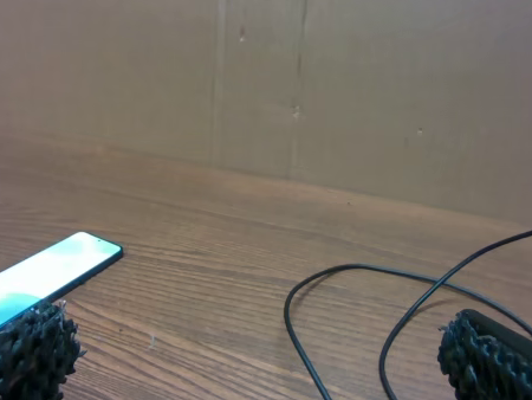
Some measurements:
The fingertips would draw level with the phone at (40,278) after a forward move of 24 cm.
From the hand's current position, the phone at (40,278) is to the left.
